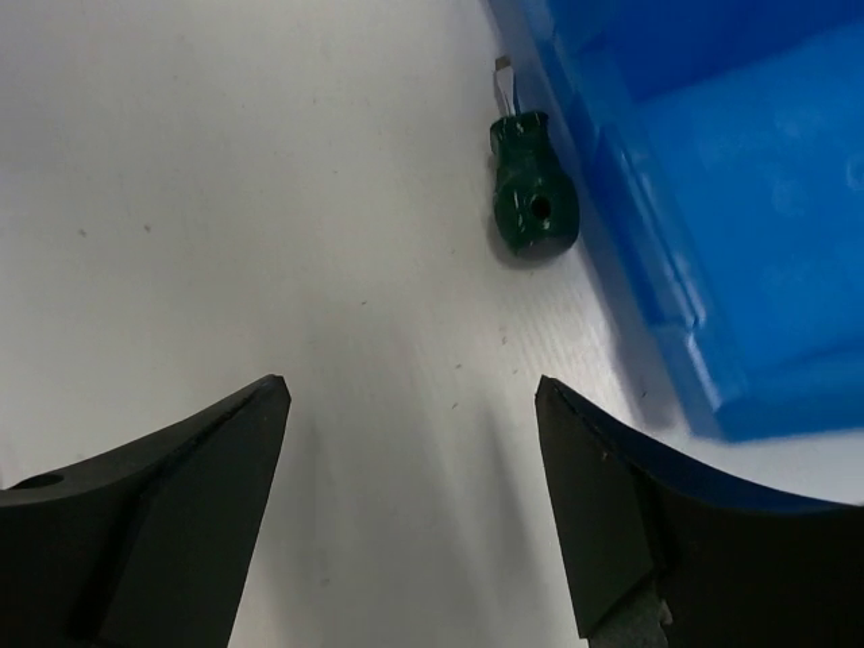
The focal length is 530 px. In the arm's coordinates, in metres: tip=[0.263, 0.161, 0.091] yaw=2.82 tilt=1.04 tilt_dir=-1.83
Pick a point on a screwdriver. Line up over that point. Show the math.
Screwdriver: pixel (535, 201)
Where the gripper would land: (434, 397)
Error right in the picture ≈ 0.041 m
Error up in the picture ≈ 0.074 m
Picture right, in the arm's axes = (cos(yaw), sin(yaw)) = (cos(2.82), sin(2.82)) = (-0.949, 0.316)
Picture up, in the arm's axes = (-sin(yaw), cos(yaw)) = (-0.316, -0.949)
Move = error right * picture right + error up * picture up = 0.041 * (-0.949, 0.316) + 0.074 * (-0.316, -0.949) = (-0.062, -0.057) m
Goal = tip + move = (0.263, 0.161) + (-0.062, -0.057) = (0.201, 0.104) m
Distance to move = sqrt((-0.062)^2 + (-0.057)^2) = 0.084 m
Lined up before moving (within 0.02 m)? 0.084 >= 0.02, so no
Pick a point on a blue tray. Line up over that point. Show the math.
Blue tray: pixel (709, 115)
Where the gripper would land: (434, 397)
Error right in the picture ≈ 0.119 m
Error up in the picture ≈ 0.122 m
Picture right, in the arm's axes = (cos(yaw), sin(yaw)) = (cos(2.82), sin(2.82)) = (-0.949, 0.316)
Picture up, in the arm's axes = (-sin(yaw), cos(yaw)) = (-0.316, -0.949)
Move = error right * picture right + error up * picture up = 0.119 * (-0.949, 0.316) + 0.122 * (-0.316, -0.949) = (-0.151, -0.078) m
Goal = tip + move = (0.263, 0.161) + (-0.151, -0.078) = (0.112, 0.083) m
Distance to move = sqrt((-0.151)^2 + (-0.078)^2) = 0.170 m
Lined up before moving (within 0.02 m)? 0.170 >= 0.02, so no
